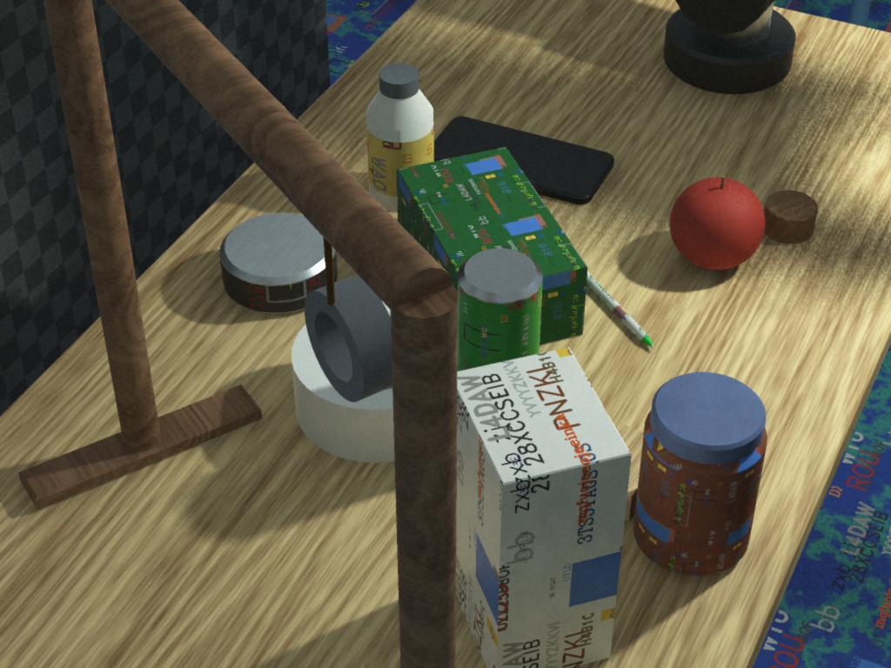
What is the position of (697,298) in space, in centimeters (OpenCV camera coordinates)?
(18.6, -2.6, 120.5)

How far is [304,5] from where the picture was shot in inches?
68.44

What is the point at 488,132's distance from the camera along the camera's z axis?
4.448 ft

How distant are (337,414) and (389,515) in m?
0.074

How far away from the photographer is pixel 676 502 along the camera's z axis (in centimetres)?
96.1

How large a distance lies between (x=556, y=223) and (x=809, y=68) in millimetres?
401

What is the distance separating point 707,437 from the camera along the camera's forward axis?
935 mm

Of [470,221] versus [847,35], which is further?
[847,35]

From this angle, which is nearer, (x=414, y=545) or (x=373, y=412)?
(x=414, y=545)

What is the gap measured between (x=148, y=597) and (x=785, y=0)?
83.12 inches

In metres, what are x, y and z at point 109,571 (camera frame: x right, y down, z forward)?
(-0.207, 0.146, 1.006)

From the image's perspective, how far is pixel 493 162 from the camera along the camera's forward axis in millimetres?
1227

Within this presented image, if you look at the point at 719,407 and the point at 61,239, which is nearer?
the point at 719,407

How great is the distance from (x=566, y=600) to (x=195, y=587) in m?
0.237

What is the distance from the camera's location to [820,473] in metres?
1.070

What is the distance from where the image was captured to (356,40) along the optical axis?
2.716 meters

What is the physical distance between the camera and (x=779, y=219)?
4.082 ft
